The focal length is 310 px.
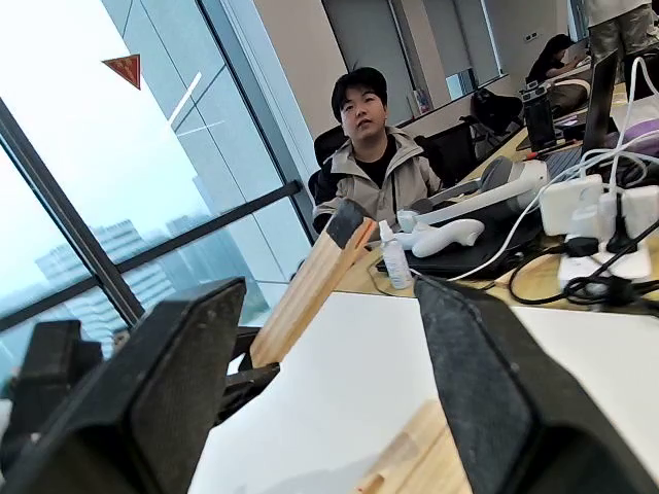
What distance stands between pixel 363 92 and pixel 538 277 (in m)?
0.776

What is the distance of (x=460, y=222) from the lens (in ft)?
1.909

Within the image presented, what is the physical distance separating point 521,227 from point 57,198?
1.552m

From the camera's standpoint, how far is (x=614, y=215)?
41.1cm

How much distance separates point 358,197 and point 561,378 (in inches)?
42.03

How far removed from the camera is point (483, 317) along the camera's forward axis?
6.6 centimetres

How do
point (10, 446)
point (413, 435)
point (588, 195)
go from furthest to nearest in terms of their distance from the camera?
1. point (588, 195)
2. point (413, 435)
3. point (10, 446)

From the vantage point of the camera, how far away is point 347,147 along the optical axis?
1072 millimetres

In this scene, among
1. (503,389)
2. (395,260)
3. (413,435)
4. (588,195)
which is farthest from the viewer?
(395,260)

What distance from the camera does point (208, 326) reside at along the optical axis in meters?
0.075

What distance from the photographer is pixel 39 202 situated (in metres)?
1.244

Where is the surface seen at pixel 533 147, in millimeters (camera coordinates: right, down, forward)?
(718, -414, 1103)

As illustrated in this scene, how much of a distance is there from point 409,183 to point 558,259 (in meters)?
0.658

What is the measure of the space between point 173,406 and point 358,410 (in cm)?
34.8

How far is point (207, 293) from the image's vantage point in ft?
0.256

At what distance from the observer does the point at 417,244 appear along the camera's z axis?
2.053ft

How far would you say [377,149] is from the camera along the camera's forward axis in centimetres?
105.7

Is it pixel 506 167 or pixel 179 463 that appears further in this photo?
pixel 506 167

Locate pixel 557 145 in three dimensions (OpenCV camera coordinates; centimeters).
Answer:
(76.9, -40.4, 105.6)

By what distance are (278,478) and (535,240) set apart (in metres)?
0.528

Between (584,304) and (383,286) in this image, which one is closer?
(584,304)

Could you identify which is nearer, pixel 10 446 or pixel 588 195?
pixel 10 446

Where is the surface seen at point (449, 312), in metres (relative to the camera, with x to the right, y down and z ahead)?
(0.029, 0.011, 0.077)
